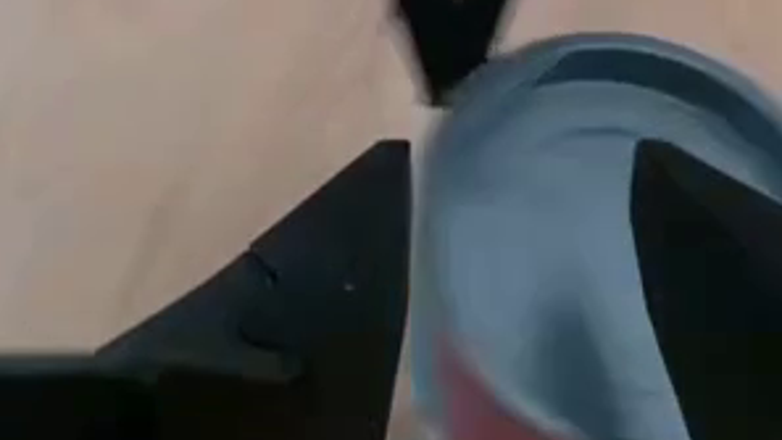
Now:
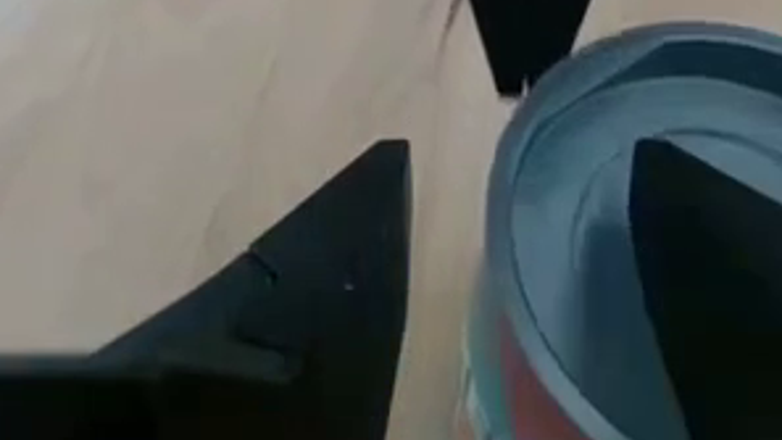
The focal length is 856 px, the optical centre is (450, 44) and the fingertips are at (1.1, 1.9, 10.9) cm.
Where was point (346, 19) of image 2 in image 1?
[278, 31]
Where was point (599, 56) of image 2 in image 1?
[513, 64]
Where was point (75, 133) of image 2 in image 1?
[13, 139]
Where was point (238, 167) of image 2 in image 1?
[173, 174]
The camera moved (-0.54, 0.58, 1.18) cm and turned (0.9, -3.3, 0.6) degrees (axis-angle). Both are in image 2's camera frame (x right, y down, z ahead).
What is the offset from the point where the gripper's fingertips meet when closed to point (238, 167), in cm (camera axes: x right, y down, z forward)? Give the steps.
Same point in image 1: (173, 174)
Lens distortion: small, but the parallax is too slight for a reliable depth
Depth ≈ 19.2 cm
Right of the camera = (x − centre x) × depth / focal length = (238 − 450) × 19.2 / 856 = -4.8 cm
Down from the camera = (y − centre y) × depth / focal length = (167 − 44) × 19.2 / 856 = 2.8 cm
From the fingertips = (right, down, depth) − fingertips = (-4.8, 2.8, 19.2) − (1.1, 1.9, 10.9) = (-5.9, 0.9, 8.3) cm
Between the fingers? no
